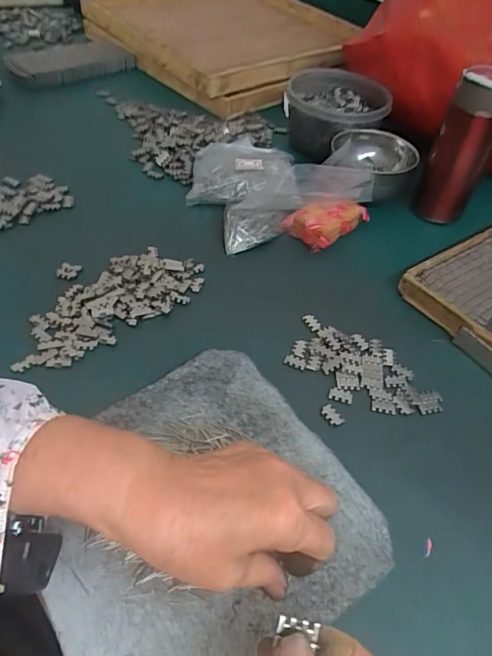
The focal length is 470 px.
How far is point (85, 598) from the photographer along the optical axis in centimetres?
27.0

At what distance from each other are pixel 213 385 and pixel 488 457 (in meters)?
0.23

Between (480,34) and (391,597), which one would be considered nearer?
(391,597)

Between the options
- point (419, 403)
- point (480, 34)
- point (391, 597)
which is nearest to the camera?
point (391, 597)

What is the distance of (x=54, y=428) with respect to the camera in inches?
9.88

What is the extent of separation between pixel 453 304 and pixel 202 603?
1.157 ft

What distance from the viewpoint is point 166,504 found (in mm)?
229

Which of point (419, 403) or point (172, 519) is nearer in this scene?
point (172, 519)

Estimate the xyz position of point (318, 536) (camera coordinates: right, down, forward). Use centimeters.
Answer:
(4.0, 11.5, 24.7)

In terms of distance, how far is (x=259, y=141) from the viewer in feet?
2.27

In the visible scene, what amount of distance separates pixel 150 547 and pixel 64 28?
110.8 cm

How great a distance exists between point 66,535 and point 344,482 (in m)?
0.19

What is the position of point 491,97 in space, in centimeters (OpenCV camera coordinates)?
(25.5, -23.7, 49.2)

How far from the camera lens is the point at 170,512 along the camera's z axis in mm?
227

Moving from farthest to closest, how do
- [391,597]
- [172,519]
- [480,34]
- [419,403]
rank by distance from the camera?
[480,34], [419,403], [391,597], [172,519]

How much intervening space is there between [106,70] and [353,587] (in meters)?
0.89

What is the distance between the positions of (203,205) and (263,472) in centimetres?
41.9

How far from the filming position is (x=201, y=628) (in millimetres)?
262

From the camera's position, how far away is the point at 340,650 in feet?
0.68

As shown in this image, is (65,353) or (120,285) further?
(120,285)

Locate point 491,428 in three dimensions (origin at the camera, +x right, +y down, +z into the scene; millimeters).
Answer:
(212, 86, 386)

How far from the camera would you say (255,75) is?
804 mm

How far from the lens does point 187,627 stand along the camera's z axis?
0.26 metres
